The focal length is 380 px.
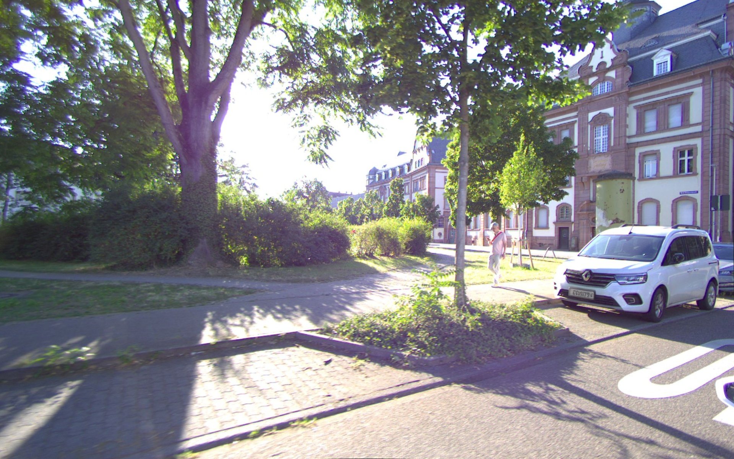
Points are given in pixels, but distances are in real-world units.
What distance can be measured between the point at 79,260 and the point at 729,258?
2095cm

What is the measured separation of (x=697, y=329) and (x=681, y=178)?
113 feet

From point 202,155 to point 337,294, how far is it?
6.77 metres

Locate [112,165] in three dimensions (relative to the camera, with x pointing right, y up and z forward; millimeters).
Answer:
(-8188, 2057, 12002)

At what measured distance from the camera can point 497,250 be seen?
411 inches

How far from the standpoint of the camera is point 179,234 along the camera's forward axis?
11066mm

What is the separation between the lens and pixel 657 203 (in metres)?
34.0

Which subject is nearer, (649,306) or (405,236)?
(649,306)

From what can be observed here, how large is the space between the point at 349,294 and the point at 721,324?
679cm

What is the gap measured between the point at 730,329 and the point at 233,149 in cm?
6307

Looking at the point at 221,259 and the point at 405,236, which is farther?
the point at 405,236

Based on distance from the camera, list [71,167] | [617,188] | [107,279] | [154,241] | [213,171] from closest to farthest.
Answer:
1. [107,279]
2. [154,241]
3. [213,171]
4. [71,167]
5. [617,188]

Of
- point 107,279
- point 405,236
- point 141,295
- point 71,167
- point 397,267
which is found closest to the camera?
point 141,295

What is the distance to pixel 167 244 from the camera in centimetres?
1093

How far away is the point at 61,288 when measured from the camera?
7.20 m

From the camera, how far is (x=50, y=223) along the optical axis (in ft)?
46.5

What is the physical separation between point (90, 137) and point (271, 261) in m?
9.23

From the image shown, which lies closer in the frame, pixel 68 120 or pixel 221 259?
pixel 221 259

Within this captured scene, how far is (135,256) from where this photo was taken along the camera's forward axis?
438 inches

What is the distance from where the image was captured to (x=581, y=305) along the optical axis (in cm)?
807

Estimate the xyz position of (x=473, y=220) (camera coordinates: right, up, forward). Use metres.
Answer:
(16.14, 1.80, 58.30)

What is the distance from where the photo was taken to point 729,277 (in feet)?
34.4

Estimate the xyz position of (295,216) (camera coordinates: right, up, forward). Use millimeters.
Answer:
(-2678, 555, 13543)
